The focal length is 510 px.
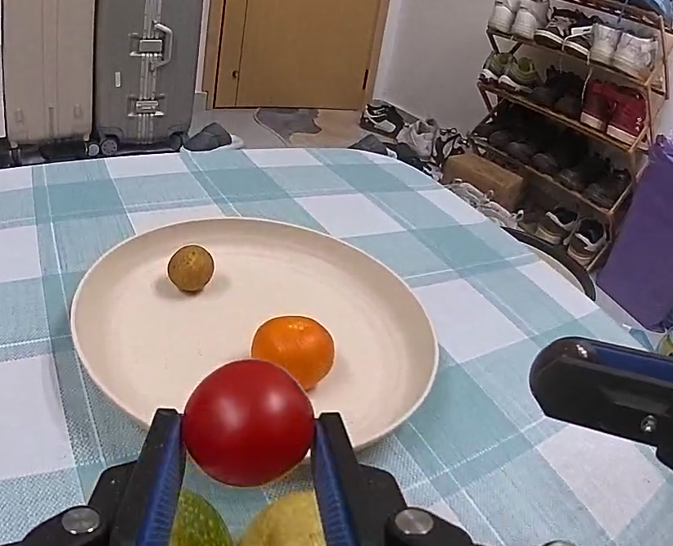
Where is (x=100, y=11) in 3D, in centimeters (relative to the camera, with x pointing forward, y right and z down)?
(144.1, -77.7, -92.8)

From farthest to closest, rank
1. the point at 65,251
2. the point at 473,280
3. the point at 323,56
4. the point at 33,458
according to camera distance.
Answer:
the point at 323,56
the point at 473,280
the point at 65,251
the point at 33,458

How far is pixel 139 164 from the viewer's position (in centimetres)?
52.9

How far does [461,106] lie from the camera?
7.980ft

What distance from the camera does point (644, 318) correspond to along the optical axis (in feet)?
5.32

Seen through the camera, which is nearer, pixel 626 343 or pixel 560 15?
pixel 626 343

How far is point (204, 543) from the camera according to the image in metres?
0.16

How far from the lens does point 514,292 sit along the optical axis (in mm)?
467

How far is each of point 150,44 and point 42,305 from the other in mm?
1603

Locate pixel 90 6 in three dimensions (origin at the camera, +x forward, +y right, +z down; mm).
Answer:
(1417, -806, -943)

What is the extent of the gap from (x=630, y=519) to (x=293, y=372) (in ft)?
0.81

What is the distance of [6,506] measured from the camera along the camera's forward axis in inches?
7.24

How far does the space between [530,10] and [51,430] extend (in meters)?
2.10

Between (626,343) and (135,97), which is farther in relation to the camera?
(135,97)

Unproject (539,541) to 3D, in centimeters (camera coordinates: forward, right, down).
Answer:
(24.1, 12.3, 14.8)

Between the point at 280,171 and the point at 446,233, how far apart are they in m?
0.20

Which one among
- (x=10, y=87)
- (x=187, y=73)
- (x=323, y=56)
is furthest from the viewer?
(x=323, y=56)

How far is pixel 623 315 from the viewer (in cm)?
165.8

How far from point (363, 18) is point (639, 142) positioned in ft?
5.38

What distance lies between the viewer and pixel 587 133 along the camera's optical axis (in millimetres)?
1720

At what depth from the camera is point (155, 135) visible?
1799mm

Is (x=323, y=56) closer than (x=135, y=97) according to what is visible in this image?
No

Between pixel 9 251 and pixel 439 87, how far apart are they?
8.287 feet
